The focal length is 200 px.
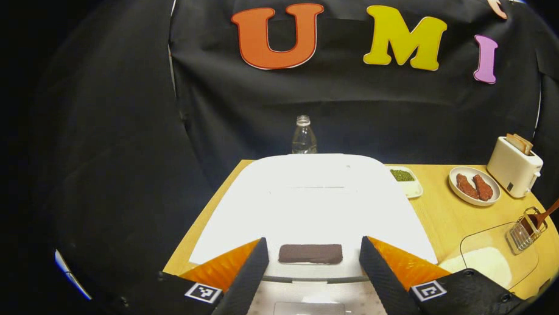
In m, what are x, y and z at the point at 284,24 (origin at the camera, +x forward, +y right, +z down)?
(0.514, -0.014, -0.511)

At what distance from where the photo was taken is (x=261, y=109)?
0.704 meters

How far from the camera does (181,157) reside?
29.61 inches

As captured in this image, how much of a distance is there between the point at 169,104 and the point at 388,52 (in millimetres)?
829

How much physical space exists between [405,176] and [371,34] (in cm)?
54.5

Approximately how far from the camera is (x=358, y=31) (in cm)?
48.0

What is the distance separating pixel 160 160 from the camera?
65.4cm

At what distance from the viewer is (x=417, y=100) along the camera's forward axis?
56.5 centimetres

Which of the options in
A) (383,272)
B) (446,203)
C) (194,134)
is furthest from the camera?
(194,134)

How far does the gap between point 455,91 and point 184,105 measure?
1093 millimetres

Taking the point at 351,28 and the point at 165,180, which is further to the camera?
the point at 165,180

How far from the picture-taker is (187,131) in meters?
0.764

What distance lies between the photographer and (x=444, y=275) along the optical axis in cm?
5.8

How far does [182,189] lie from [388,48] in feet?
3.302

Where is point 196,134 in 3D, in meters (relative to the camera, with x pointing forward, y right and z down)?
(0.794, -0.365, -0.113)

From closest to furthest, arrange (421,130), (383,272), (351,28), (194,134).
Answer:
(383,272)
(351,28)
(421,130)
(194,134)

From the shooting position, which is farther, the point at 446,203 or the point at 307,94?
the point at 307,94

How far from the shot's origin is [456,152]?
605mm

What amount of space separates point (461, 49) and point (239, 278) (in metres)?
0.923

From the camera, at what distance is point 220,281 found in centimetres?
8.8

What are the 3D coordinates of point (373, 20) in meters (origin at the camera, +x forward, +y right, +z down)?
(0.436, 0.275, -0.530)

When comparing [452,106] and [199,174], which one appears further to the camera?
[199,174]

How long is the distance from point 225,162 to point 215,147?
0.303ft
